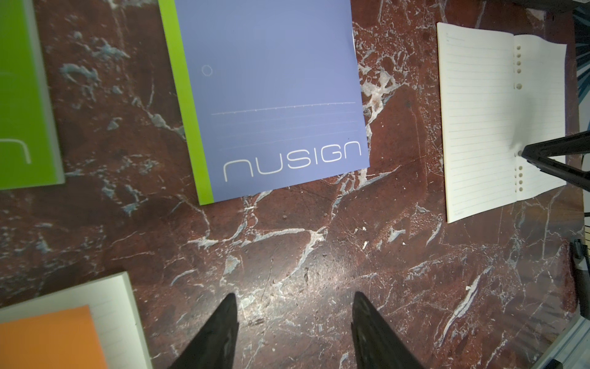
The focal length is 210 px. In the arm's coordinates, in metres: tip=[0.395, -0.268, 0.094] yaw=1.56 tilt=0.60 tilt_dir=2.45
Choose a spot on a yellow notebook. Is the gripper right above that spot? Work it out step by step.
Yellow notebook: at (50, 341)
Going straight down, the gripper lands at: (257, 251)
Offset right in the image ~ -0.106 m
Offset up in the image ~ -0.019 m
Image right, in the arm's axes = (cos(yaw), sin(yaw)) = (cos(1.56), sin(1.56)) = (0.011, 1.000)
Image up, in the arm's axes = (-sin(yaw), cos(yaw)) = (-1.000, 0.011)
Move = offset right * image right + offset up * image up = -0.106 * (0.011, 1.000) + (-0.019) * (-1.000, 0.011) = (0.018, -0.106) m
Target = tip + move = (0.395, -0.268) + (0.018, -0.106) = (0.413, -0.374) m
Length of the move = sqrt(0.018**2 + (-0.106)**2) = 0.108 m
Lined up (within 0.02 m)? 0.108 >= 0.02, so no
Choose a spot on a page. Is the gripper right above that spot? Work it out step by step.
Page: at (476, 68)
Going straight down, the gripper lands at: (257, 251)
Offset right in the image ~ 0.269 m
Offset up in the image ~ 0.178 m
Image right, in the arm's axes = (cos(yaw), sin(yaw)) = (cos(1.56), sin(1.56)) = (0.011, 1.000)
Image up, in the arm's axes = (-sin(yaw), cos(yaw)) = (-1.000, 0.011)
Move = offset right * image right + offset up * image up = 0.269 * (0.011, 1.000) + 0.178 * (-1.000, 0.011) = (-0.175, 0.271) m
Target = tip + move = (0.395, -0.268) + (-0.175, 0.271) = (0.220, 0.003) m
Length of the move = sqrt((-0.175)**2 + 0.271**2) = 0.323 m
Lined up (within 0.02 m)? 0.323 >= 0.02, so no
